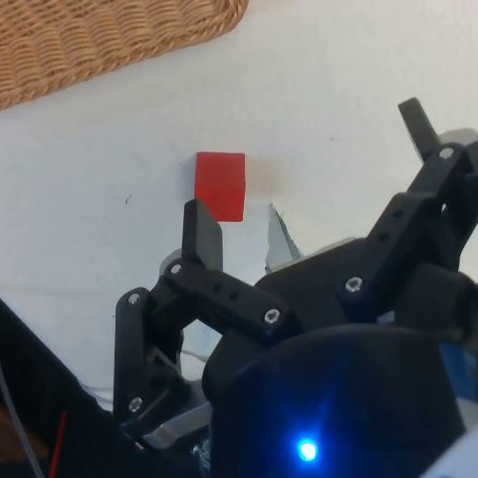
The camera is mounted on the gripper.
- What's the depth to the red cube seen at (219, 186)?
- 22.6 inches
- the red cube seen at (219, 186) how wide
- 1.9 inches
